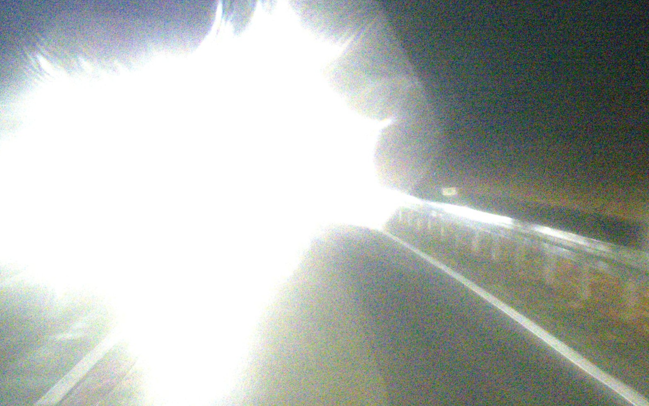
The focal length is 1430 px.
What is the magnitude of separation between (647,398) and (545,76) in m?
32.4

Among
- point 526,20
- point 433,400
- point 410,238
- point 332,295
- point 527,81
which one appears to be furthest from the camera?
point 527,81

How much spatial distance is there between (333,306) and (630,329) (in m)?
3.09

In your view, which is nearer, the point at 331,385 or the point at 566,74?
the point at 331,385

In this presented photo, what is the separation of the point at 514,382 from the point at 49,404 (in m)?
3.15

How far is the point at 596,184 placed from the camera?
72.8ft

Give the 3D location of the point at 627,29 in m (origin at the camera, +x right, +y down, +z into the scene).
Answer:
(6.44, -3.66, 30.29)

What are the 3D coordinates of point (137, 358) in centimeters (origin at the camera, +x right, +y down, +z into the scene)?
(-144, 119, 1107)

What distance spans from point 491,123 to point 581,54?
41.7 feet

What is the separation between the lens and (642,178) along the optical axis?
1964cm

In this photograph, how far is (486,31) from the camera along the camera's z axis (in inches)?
1798

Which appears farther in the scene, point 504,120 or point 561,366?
point 504,120

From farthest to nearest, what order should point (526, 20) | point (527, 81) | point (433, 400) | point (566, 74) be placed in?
point (527, 81), point (526, 20), point (566, 74), point (433, 400)

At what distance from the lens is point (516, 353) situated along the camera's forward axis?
445 inches

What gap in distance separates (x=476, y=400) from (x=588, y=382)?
1355mm

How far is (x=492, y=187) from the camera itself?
31.9m

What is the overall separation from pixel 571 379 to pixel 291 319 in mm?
4320

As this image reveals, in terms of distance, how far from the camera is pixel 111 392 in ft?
30.4

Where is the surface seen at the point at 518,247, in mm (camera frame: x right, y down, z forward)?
(3074, 700, 22629)

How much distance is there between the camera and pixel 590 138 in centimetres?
2858

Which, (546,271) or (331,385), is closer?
(331,385)

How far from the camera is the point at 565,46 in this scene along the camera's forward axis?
35.0m

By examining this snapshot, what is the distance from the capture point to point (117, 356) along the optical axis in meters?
10.9
